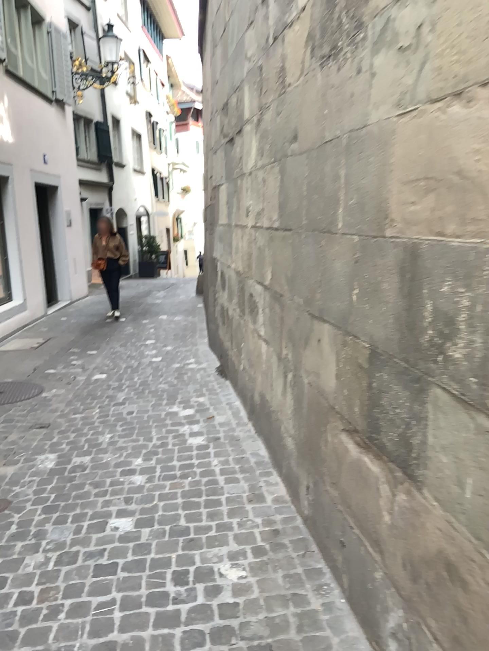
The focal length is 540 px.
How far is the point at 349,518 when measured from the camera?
2.06 m

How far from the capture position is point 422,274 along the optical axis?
146 centimetres

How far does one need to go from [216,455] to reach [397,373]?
196cm

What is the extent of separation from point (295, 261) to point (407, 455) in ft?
4.27

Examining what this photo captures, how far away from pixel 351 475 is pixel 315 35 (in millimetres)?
1797

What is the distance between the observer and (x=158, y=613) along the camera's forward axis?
2047 mm

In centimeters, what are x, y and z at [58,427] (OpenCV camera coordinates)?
(-134, 79, 395)

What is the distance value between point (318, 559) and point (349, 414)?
2.26 ft

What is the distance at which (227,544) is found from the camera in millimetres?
2447

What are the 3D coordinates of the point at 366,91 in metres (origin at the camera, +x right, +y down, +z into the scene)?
(0.42, -0.77, 1.85)

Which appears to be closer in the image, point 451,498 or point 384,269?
point 451,498

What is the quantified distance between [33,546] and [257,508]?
1.06m

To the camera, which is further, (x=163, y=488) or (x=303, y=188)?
(x=163, y=488)

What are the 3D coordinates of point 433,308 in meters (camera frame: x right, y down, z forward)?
(0.49, -0.03, 1.41)

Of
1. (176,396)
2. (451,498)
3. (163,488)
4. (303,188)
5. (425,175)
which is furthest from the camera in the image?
(176,396)

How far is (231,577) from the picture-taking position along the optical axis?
2223 millimetres

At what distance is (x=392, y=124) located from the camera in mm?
1607

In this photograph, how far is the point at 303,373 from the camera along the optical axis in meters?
2.62

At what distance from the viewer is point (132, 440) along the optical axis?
3.63 m

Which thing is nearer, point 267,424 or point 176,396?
point 267,424

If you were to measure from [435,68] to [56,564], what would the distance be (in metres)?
2.36

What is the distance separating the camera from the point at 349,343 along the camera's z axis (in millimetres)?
2053

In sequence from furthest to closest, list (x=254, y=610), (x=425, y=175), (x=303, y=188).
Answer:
1. (x=303, y=188)
2. (x=254, y=610)
3. (x=425, y=175)
